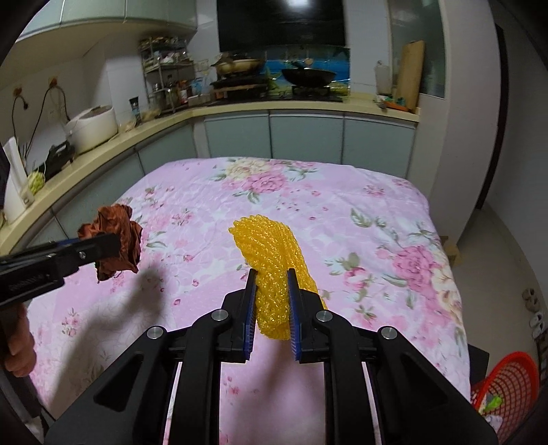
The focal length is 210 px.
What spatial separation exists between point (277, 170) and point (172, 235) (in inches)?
9.64

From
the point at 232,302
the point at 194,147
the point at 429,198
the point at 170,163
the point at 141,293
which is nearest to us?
the point at 232,302

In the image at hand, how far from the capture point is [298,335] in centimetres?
6.6

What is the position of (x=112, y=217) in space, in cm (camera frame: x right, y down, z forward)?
(-14.0, -0.7, 14.5)

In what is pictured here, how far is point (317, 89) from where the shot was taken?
1.034 metres

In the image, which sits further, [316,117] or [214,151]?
[214,151]

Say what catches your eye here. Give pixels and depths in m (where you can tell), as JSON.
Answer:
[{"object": "red basket", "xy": [510, 387]}, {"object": "table", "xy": [343, 219], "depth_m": 0.297}]

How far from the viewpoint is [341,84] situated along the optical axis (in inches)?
45.76

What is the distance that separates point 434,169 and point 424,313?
79.5 cm

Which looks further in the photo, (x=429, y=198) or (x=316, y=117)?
(x=316, y=117)

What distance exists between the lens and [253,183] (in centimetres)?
39.6

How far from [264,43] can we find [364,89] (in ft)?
2.475

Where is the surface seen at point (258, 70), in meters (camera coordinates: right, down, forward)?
(-0.083, -0.928, 1.018)

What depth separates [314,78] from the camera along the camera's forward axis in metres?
0.932

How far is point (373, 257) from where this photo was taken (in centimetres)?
23.3

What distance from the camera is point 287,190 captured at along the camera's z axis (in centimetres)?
36.8

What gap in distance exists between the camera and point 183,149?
0.997 m

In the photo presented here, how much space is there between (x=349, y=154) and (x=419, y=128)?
401 millimetres
